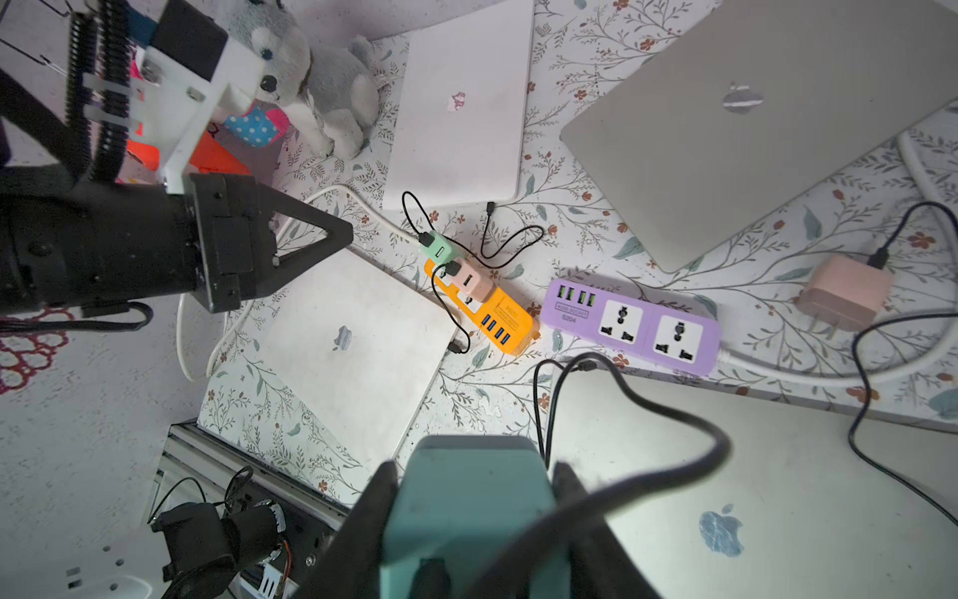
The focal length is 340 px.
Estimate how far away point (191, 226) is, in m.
0.18
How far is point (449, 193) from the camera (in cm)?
46.5
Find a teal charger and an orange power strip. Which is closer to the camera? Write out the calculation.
Teal charger: pixel (474, 489), depth ≈ 8.1 cm
Orange power strip: pixel (500, 319), depth ≈ 37.9 cm
Comparison: 8.1 < 37.9
Closer to the camera: teal charger
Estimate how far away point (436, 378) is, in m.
0.43
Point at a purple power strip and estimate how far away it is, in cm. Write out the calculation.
Location: (650, 331)
Edges: (623, 353), (638, 300)
Apparent size = √((638 - 623)² + (353 - 300)²) = 55 px
Actual size ≈ 5.0 cm
Depth = focal length × actual size / apparent size = 340 × 5.0 / 55 = 30.9 cm
